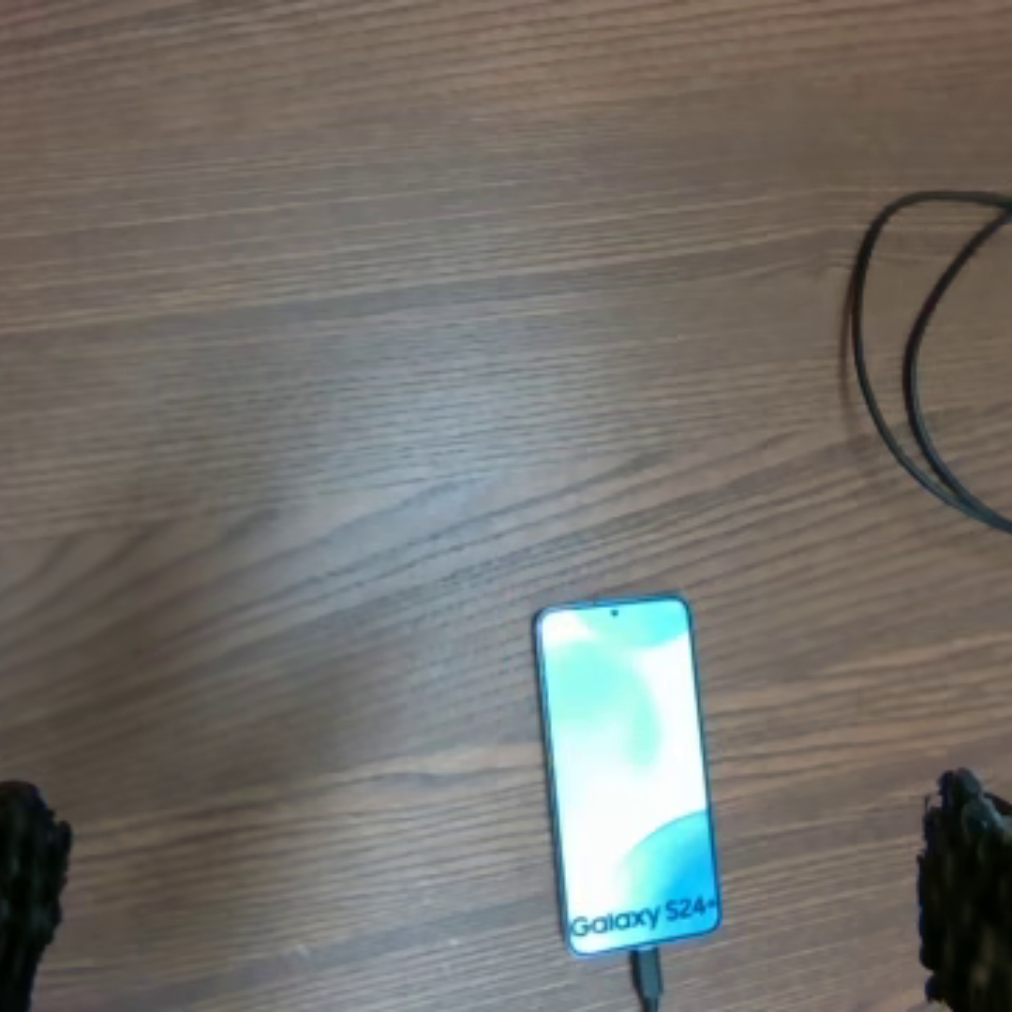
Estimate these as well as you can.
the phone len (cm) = 16
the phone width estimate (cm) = 8
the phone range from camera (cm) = 42
